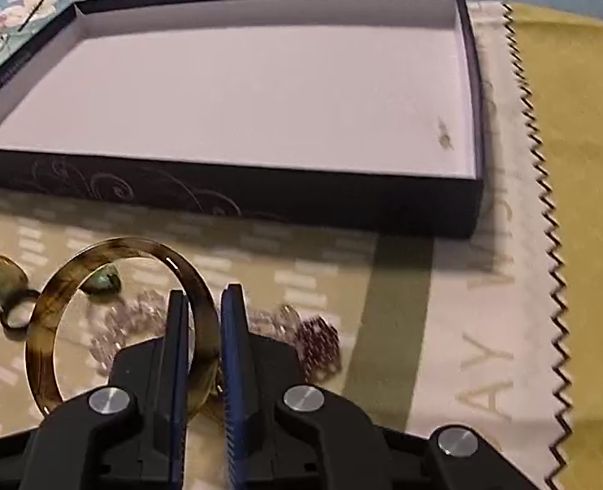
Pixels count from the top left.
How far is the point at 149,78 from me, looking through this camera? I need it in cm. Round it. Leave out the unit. 29
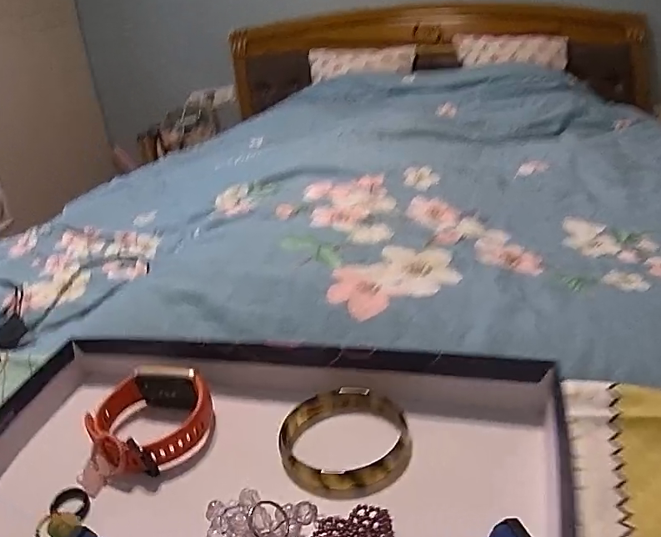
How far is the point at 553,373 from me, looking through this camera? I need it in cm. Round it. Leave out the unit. 23
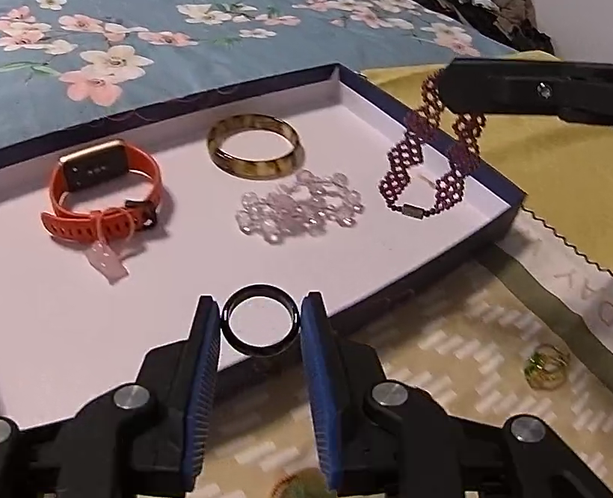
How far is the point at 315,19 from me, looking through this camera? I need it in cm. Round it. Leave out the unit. 76
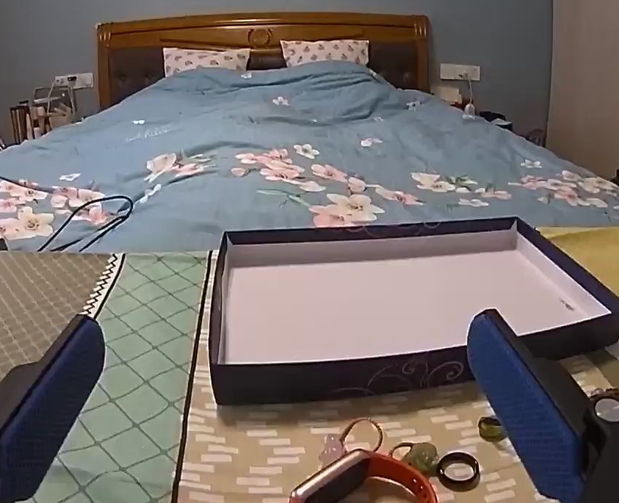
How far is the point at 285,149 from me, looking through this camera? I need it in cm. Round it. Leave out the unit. 101
